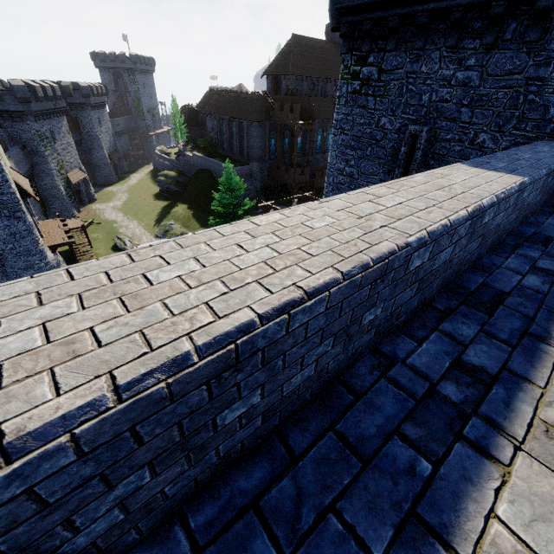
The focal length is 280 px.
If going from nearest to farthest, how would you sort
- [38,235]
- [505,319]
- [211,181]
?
[505,319]
[38,235]
[211,181]

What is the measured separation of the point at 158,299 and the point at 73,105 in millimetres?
68789

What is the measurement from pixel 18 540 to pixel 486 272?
4.49 m

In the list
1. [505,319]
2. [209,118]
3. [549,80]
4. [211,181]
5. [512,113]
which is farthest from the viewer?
[209,118]

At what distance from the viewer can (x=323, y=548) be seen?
133 centimetres

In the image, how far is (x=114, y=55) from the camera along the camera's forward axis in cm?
6825

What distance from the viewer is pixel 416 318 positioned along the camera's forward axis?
2773 mm

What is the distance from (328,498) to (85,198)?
192 feet

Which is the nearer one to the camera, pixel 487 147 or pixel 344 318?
pixel 344 318

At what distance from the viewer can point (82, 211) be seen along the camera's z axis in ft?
149

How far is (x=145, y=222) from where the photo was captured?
42688mm

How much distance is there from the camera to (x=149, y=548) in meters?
1.32

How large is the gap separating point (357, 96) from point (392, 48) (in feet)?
6.14

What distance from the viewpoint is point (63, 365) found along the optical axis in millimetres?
939

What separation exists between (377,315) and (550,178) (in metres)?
5.07

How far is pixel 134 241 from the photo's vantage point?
37562mm

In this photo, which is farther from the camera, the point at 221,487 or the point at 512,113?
the point at 512,113

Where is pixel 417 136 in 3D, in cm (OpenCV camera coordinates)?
(496, -496, 977)

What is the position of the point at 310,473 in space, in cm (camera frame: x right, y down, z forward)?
(19, 113, 159)

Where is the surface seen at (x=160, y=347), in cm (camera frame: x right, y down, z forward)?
(-43, 26, 102)

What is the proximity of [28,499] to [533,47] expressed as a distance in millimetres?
11740

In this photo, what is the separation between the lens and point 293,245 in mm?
1737

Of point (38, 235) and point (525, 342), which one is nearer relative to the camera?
point (525, 342)
